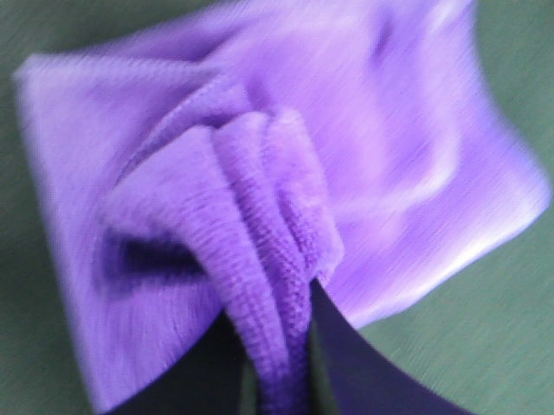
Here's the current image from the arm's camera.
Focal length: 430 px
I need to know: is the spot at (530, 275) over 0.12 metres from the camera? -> yes
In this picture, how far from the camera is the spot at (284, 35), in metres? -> around 0.176 metres
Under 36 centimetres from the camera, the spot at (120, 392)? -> yes
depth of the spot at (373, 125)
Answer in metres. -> around 0.188 metres
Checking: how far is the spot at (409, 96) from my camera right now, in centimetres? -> around 19.4 centimetres
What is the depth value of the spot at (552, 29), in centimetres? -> around 22.3 centimetres
